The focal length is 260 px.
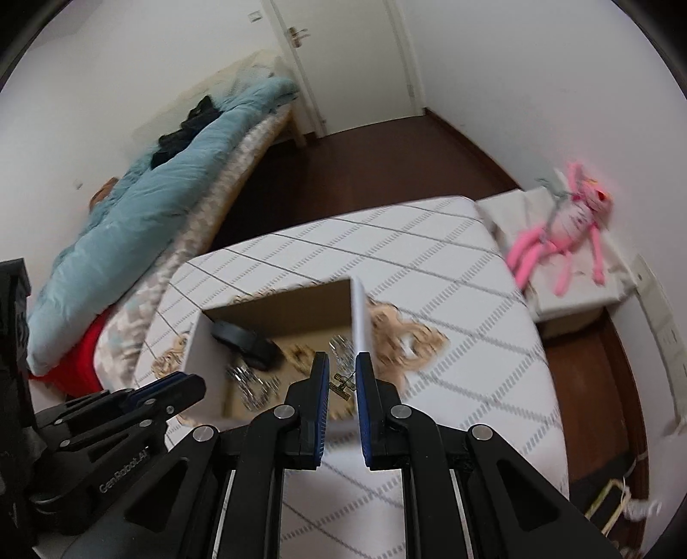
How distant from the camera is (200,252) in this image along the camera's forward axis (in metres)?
0.618

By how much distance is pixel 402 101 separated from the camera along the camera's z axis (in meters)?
1.732

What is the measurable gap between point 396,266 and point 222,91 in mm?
2127

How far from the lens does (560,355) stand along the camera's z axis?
0.536 meters

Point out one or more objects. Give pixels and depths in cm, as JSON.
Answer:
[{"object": "small brass-coloured trinket", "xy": [342, 382], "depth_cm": 24.3}, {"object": "teal duvet", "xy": [142, 215], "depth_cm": 46.0}, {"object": "pink plush toy", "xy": [563, 228], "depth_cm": 48.7}]

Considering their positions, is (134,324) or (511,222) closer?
(134,324)

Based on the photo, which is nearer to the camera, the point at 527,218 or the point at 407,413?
the point at 407,413

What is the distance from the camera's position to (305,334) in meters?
0.291

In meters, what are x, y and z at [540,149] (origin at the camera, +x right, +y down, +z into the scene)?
(0.683, -0.487, 0.614)

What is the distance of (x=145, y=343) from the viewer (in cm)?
37.2

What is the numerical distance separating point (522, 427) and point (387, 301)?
0.194 meters

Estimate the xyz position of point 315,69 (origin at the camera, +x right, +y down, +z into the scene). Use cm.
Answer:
(-19.9, -171.5, 149.6)

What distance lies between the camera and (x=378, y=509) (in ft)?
0.538

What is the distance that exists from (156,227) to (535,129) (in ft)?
3.814

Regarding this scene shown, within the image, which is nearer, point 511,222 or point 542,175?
point 511,222

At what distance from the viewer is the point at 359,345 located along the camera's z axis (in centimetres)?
18.7

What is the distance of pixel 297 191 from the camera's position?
145.6 cm

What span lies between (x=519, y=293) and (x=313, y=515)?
0.303m
